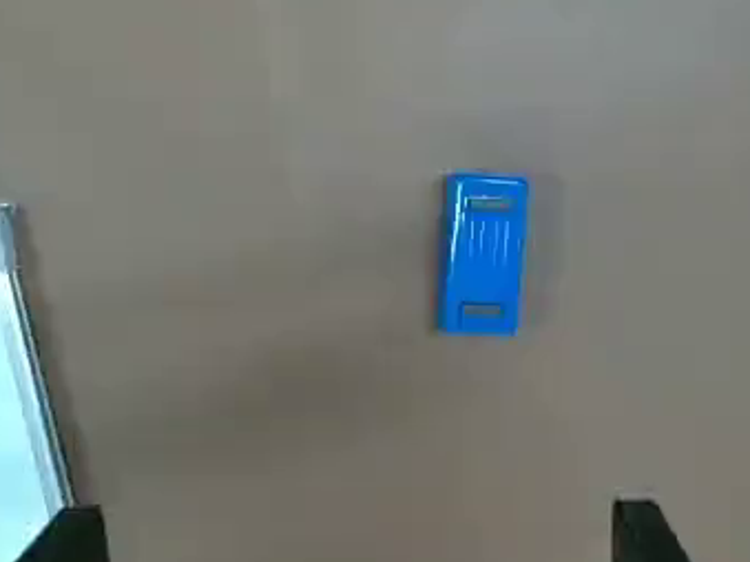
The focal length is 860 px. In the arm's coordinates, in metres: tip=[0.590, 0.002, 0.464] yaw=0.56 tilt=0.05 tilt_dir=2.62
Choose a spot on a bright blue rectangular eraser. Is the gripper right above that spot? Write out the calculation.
Bright blue rectangular eraser: pixel (487, 204)
Going straight down, the gripper lands at: (419, 238)
Offset right in the image ≈ 0.046 m
Offset up in the image ≈ 0.026 m
Image right, in the arm's axes = (cos(yaw), sin(yaw)) = (cos(0.56), sin(0.56)) = (0.847, 0.531)
Image up, in the arm's axes = (-sin(yaw), cos(yaw)) = (-0.531, 0.847)
Move = offset right × image right + offset up × image up = 0.046 × (0.847, 0.531) + 0.026 × (-0.531, 0.847) = (0.025, 0.046) m
New position = tip + move = (0.590, 0.002) + (0.025, 0.046) = (0.615, 0.048) m
Length of the move = √(0.025² + 0.046²) = 0.052 m
Lined up (within 0.02 m)? 0.052 ≥ 0.02, so no
